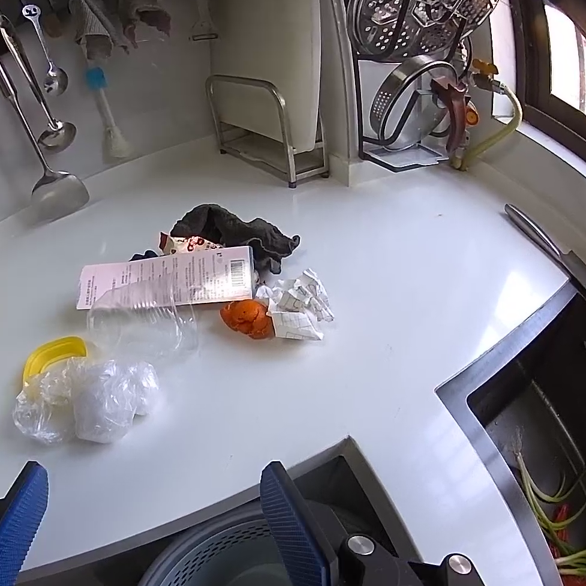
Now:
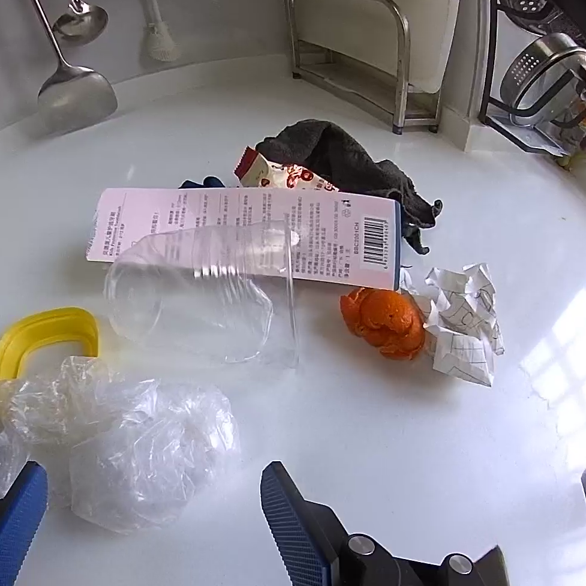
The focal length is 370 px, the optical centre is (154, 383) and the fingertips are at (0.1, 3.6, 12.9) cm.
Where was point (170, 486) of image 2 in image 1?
[123, 405]
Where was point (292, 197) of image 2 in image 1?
[189, 257]
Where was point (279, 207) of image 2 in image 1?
[182, 264]
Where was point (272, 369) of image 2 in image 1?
[184, 355]
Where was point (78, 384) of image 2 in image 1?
[76, 370]
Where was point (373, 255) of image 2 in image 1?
[237, 281]
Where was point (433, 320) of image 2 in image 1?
[271, 309]
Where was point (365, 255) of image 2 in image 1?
[232, 282]
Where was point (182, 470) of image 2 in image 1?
[129, 398]
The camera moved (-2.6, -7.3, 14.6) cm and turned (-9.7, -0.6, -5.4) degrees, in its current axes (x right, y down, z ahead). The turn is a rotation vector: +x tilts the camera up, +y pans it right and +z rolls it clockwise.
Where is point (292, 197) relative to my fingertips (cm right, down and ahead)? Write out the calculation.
Same point in image 1: (189, 257)
Lens distortion: too large to triangulate
Depth ≈ 17.9 cm
Right of the camera ≈ 7.8 cm
Down from the camera ≈ -10.5 cm
From the fingertips = (right, down, depth) − fingertips = (7.8, -10.5, 17.9) − (0.1, 3.6, 12.9) = (7.7, -14.1, 5.0) cm
Is that point where the fingertips would close? no
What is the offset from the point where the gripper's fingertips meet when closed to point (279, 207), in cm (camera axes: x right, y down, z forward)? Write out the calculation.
Same point in image 1: (182, 264)
Lens distortion: too large to triangulate
Depth ≈ 18.3 cm
Right of the camera ≈ 7.1 cm
Down from the camera ≈ -9.9 cm
From the fingertips = (right, down, depth) − fingertips = (7.1, -9.9, 18.3) − (0.1, 3.6, 12.9) = (7.0, -13.5, 5.4) cm
Is that point where the fingertips would close? no
